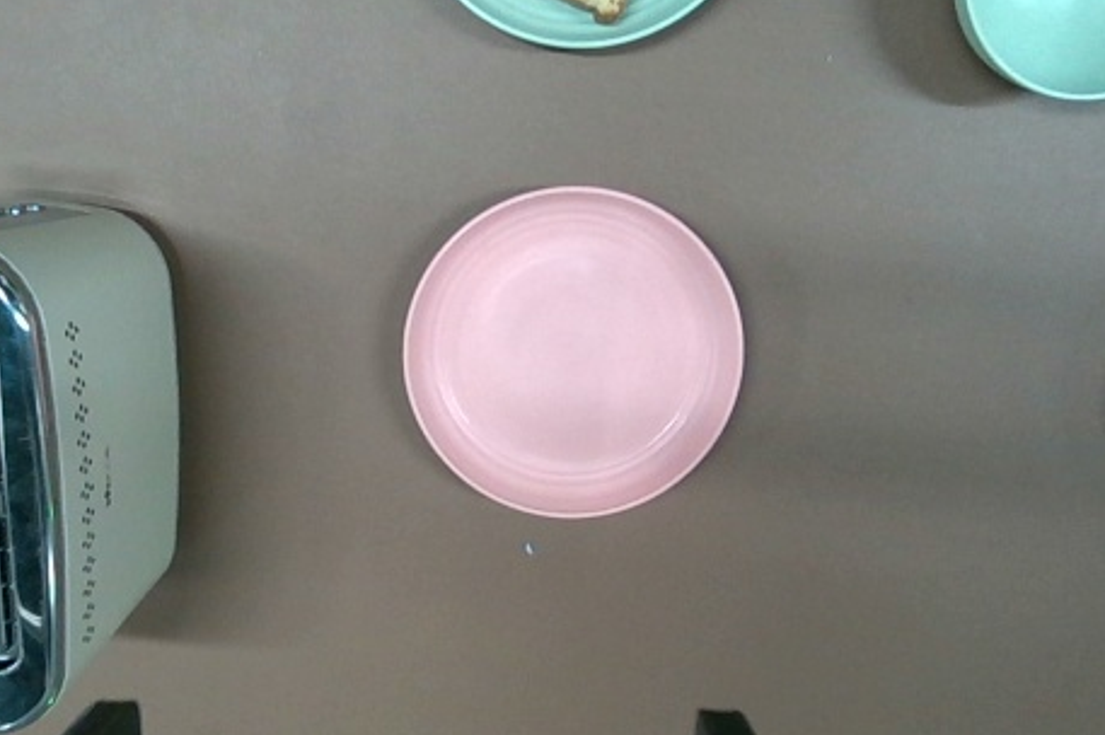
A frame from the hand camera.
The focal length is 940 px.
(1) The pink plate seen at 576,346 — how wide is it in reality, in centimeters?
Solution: 20.0 cm
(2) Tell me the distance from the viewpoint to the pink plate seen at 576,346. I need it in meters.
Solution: 0.568 m
